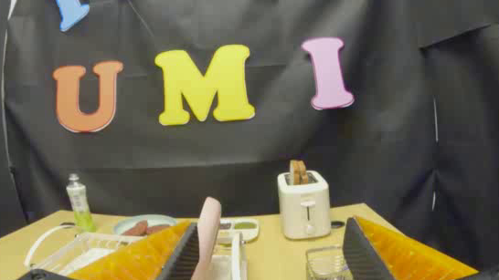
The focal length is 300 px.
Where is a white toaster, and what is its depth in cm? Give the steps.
Pixel: (304, 203)
Edge pixels: (278, 207), (329, 202)
Apparent size = √((329 − 278)² + (207 − 202)²) = 51 px
Physical size ≈ 12.5 cm
Distance from the camera = focal length × physical size / apparent size = 300 × 12.5 / 51 = 73.5 cm
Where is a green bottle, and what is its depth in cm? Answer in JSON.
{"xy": [79, 202], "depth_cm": 66.8}
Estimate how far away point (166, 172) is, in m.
0.96
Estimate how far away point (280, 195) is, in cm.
72.6
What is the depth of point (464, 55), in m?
0.84
